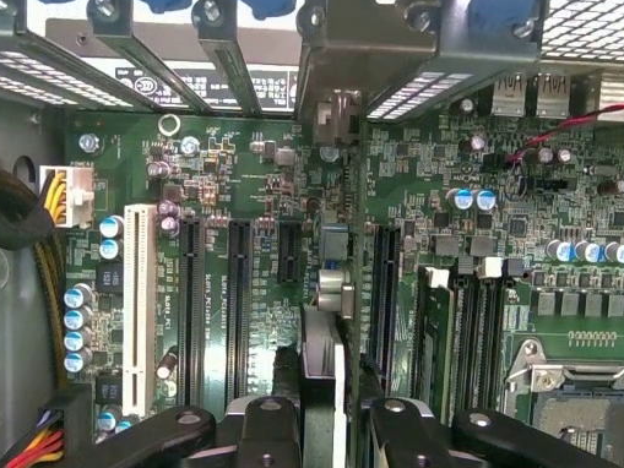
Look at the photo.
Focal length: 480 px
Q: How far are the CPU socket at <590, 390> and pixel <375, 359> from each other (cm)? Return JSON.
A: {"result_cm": 9.8}
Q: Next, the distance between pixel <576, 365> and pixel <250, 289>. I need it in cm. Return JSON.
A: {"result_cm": 14.8}
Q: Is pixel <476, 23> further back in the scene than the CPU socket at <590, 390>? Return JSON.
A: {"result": false}
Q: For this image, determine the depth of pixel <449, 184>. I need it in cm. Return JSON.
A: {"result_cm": 20.7}
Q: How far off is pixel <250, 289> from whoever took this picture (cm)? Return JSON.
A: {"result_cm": 20.7}
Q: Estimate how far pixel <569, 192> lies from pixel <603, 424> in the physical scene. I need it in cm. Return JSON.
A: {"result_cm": 10.6}
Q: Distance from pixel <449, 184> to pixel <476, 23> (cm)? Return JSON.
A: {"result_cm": 12.1}
